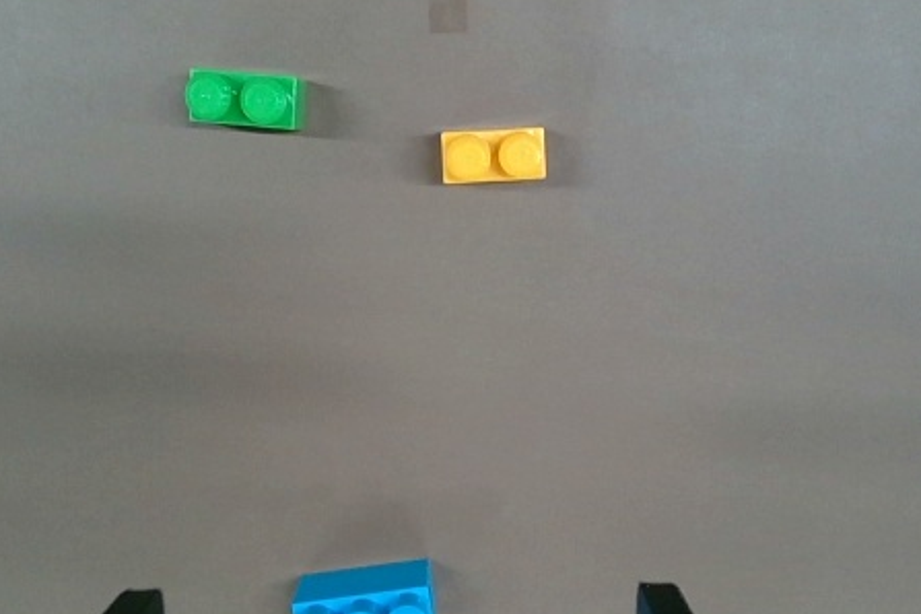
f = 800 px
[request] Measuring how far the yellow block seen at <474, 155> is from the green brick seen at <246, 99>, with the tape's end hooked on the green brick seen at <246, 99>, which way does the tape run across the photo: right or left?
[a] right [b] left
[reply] a
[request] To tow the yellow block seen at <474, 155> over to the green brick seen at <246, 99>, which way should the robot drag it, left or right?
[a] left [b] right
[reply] a
